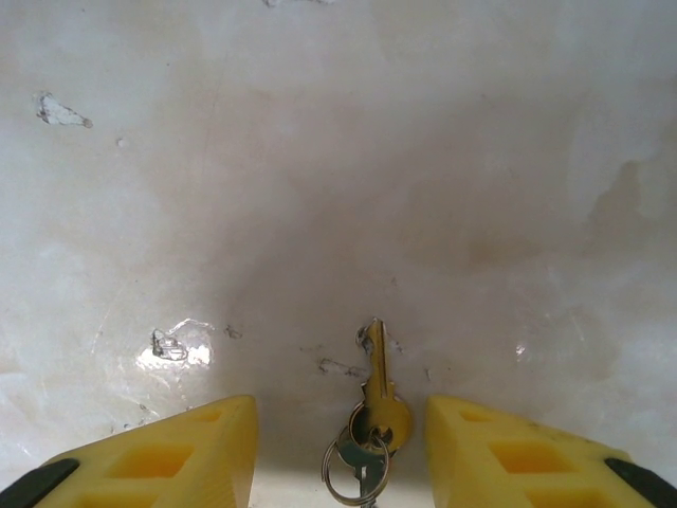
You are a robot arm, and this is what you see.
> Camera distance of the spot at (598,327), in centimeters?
8.6
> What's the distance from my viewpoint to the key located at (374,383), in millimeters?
91
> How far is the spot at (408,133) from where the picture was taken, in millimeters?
80
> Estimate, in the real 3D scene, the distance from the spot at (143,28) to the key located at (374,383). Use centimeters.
8.6
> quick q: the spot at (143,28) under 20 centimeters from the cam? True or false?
true
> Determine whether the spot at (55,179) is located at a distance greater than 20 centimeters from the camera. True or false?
false
